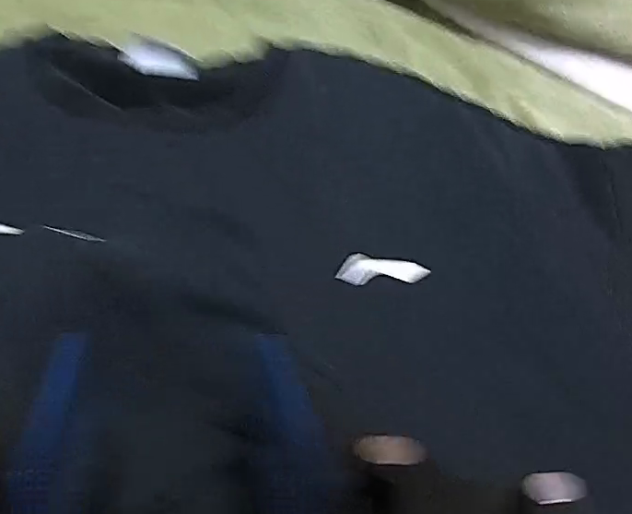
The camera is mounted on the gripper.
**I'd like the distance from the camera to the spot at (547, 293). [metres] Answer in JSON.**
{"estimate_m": 0.297}

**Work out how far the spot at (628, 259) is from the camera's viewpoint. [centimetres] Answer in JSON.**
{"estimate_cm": 32.5}

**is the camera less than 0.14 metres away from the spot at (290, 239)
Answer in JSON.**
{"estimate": false}

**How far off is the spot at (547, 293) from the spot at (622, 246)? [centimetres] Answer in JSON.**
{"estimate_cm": 8.1}

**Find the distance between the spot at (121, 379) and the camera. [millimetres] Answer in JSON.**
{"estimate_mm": 216}

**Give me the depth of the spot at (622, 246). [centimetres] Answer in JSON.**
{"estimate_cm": 32.9}

